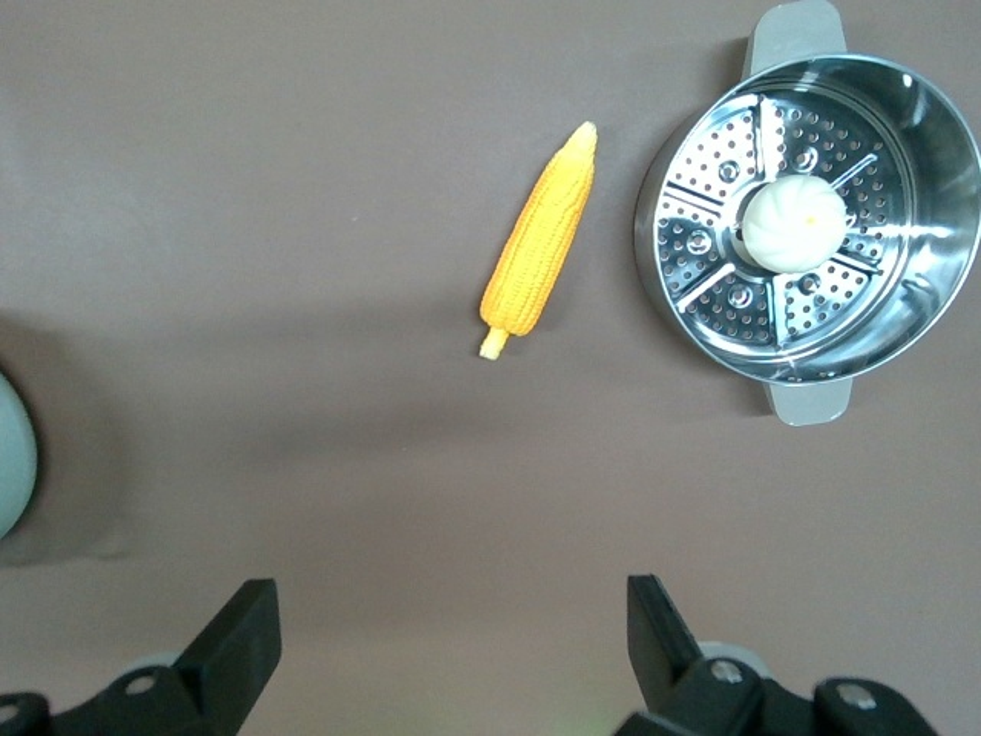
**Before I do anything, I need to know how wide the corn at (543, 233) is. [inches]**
1.8in

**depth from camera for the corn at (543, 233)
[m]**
0.477m

